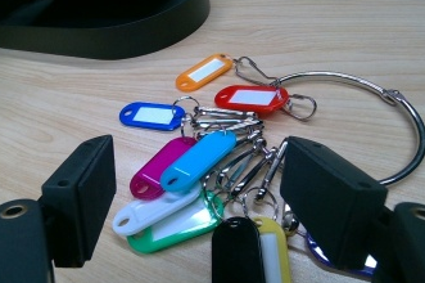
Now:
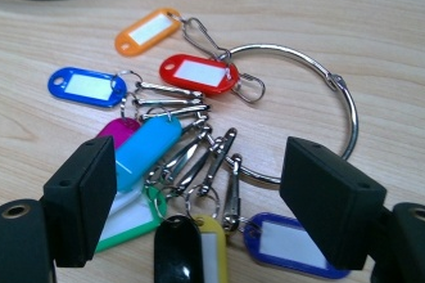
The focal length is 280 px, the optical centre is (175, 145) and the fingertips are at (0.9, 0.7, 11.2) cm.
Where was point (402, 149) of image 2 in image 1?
out of view
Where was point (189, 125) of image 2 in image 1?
[243, 138]
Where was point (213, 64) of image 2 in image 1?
[264, 89]
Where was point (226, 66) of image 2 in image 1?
[276, 88]
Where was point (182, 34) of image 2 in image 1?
[235, 71]
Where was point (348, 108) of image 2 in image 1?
[411, 120]
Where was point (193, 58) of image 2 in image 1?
[245, 87]
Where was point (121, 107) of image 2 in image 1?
[181, 129]
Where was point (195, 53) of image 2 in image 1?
[247, 84]
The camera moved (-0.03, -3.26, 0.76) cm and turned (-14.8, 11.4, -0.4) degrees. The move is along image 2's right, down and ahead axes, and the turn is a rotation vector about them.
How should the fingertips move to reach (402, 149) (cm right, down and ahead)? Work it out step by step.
Match in image 1: out of view, so can't triangulate
Depth by eye ≈ 14.2 cm
Right of the camera ≈ 11.7 cm
Down from the camera ≈ 0.2 cm
From the fingertips = (right, down, depth) - fingertips = (11.7, 0.2, 14.2) - (0.9, 0.7, 11.2) = (10.8, -0.5, 3.0) cm
Would closing now pinch that exact spot? no
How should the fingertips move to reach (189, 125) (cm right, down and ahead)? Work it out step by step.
Match in image 1: (243, 138)
Lens distortion: small
Corrected for the turn = (243, 138) rotated by (14.8, -11.4, 0.4) degrees = (188, 65)
Disparity in y = 65 - 125 = -60 px
Pixels from centre = 65 - 145 = -80 px
Depth = (focal length · move down - pixels from centre · move ahead) / disparity = (280 · (-3.26) - (-80) · 0.76) / (-60) = (-912.8 - (-60.8)) / (-60) = -852 / (-60) = 14.2 cm
Right of the camera = (x - centre x) · depth / focal length = (189 - 175) · 14.2 / 280 = 0.7 cm
Down from the camera = (y - centre y) · depth / focal length = (125 - 145) · 14.2 / 280 = -1.0 cm
From the fingertips = (right, down, depth) - fingertips = (0.7, -1.0, 14.2) - (0.9, 0.7, 11.2) = (-0.2, -1.7, 3.0) cm
Would closing now pinch that exact spot? no
